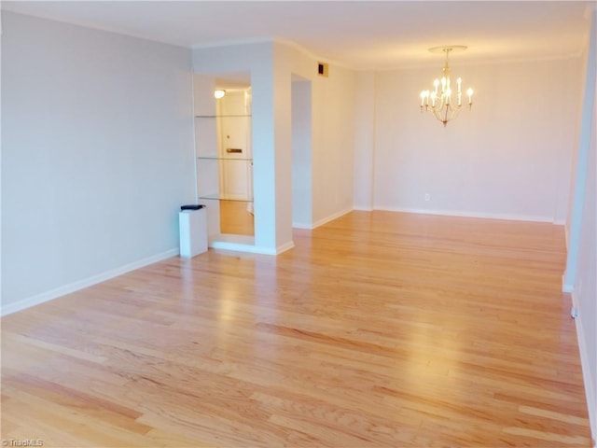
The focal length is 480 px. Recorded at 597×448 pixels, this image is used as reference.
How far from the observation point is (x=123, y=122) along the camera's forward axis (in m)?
4.61

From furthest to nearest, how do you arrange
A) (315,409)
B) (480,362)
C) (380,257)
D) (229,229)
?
(229,229)
(380,257)
(480,362)
(315,409)

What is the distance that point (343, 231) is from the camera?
6676 mm

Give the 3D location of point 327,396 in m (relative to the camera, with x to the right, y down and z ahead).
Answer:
(0.16, 0.93, 2.57)

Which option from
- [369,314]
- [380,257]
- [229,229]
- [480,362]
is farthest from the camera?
[229,229]

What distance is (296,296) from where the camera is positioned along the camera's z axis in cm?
412

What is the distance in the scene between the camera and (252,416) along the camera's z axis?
2.40m

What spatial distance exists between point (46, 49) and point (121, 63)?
2.57 ft

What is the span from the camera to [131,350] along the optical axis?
10.2 ft

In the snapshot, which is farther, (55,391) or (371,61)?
(371,61)

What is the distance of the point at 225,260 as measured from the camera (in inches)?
206

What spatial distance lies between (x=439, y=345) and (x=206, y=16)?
10.3 ft

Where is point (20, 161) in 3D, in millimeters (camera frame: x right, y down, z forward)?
(-2152, -481, 3705)

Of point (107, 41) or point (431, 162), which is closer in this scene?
point (107, 41)

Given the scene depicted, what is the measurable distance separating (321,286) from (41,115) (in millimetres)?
2753

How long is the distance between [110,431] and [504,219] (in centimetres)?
669

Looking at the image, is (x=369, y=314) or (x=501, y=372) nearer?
(x=501, y=372)

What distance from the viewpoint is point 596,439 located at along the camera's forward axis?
2.12m

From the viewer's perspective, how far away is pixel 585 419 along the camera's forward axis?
7.65 feet

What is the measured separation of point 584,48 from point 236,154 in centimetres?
560

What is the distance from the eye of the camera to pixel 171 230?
17.7ft

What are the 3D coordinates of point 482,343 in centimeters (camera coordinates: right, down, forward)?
(123, 79, 319)

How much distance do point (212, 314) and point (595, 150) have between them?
2.99 metres
